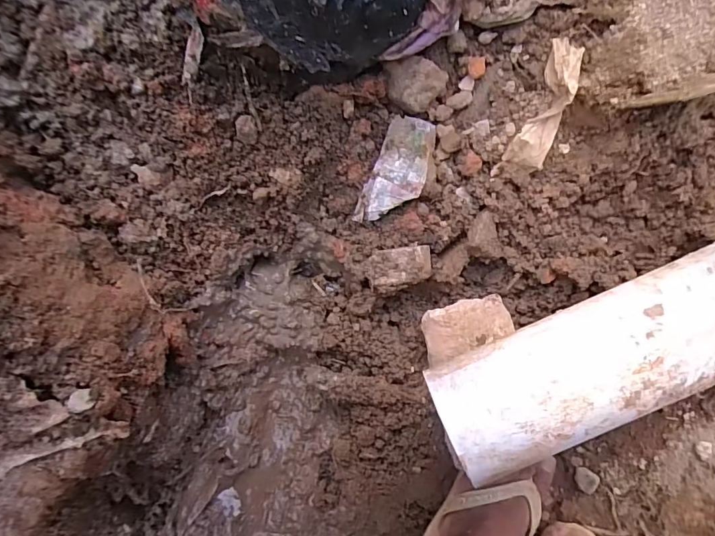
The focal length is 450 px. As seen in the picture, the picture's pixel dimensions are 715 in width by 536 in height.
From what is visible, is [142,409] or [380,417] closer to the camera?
[142,409]

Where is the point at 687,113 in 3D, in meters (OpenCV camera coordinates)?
(0.308, -0.144, 0.392)

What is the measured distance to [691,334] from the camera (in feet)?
1.150

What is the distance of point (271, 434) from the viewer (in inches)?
22.72

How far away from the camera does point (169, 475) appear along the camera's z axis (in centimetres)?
54.5

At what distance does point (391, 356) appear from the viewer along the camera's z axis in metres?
0.531

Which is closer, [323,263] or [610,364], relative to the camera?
[610,364]

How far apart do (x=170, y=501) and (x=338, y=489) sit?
0.646ft

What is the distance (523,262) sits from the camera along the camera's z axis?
1.644 ft

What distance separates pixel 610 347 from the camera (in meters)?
0.361

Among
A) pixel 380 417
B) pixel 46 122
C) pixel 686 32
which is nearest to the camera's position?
pixel 686 32

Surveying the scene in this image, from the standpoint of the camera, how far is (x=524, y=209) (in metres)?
0.483

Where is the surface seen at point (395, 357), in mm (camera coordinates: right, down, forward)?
(47, 106, 532)

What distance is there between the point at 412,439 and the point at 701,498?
1.206ft

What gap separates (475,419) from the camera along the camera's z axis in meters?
0.369

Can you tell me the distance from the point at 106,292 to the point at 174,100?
18.0cm

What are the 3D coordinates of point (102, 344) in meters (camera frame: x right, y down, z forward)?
(-0.210, 0.064, 0.394)

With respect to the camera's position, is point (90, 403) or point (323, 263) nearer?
point (90, 403)

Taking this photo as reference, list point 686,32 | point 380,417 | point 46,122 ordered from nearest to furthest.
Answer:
point 686,32 < point 46,122 < point 380,417

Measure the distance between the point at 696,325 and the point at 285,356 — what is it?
0.418 meters

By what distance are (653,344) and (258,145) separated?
0.399m

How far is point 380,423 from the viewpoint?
0.553 m

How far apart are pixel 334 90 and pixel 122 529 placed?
498 millimetres
